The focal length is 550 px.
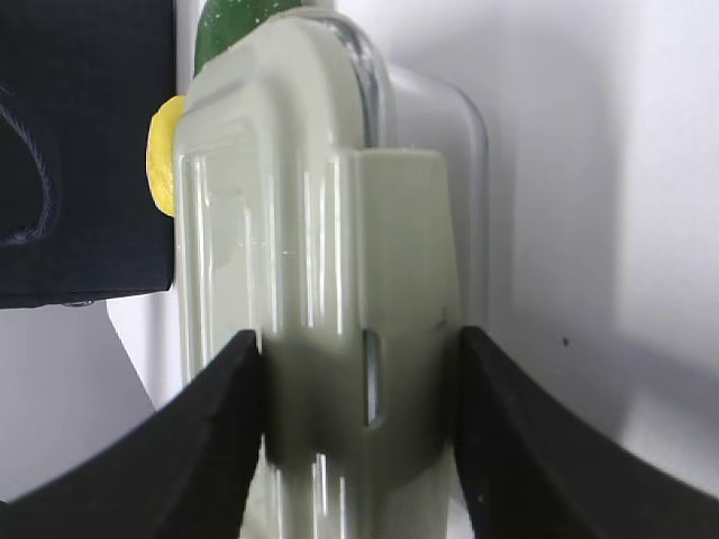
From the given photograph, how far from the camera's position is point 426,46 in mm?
162

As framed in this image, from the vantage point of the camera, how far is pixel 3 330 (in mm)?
914

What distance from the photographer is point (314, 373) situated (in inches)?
3.94

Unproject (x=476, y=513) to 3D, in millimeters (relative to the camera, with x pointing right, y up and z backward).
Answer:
(21, -49, -102)

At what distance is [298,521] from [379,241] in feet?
0.187

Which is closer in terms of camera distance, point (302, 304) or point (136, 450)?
point (136, 450)

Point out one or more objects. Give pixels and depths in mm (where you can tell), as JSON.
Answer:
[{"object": "bag", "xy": [79, 146], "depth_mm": 334}, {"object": "lemon", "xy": [166, 153]}, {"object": "cucumber", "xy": [230, 23]}]

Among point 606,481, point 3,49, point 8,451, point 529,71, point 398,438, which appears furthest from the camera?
point 8,451

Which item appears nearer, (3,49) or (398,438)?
(398,438)

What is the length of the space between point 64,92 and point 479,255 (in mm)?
286

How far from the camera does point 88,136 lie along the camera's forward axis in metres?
0.336

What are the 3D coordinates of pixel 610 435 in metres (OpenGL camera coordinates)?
(0.054, -0.041, -0.121)

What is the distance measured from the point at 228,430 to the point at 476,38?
4.51 inches

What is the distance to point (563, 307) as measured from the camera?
0.422 feet

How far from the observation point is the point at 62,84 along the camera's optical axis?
1.058 feet

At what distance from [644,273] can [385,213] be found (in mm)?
56

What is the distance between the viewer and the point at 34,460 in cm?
93.2

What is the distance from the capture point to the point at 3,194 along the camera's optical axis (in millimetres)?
320
